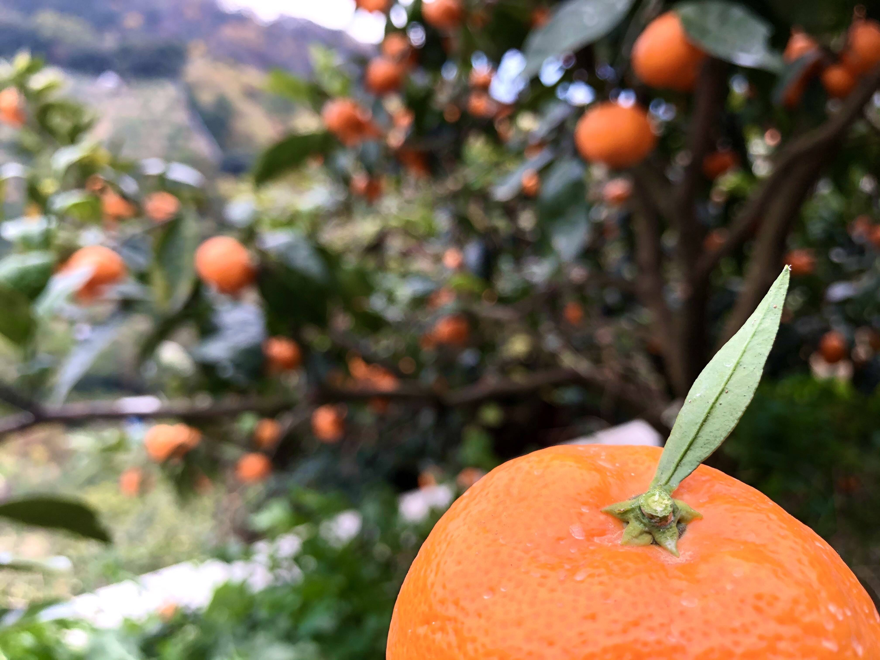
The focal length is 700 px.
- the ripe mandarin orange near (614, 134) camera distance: 542 mm
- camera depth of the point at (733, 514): 228 mm
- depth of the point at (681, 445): 216 mm
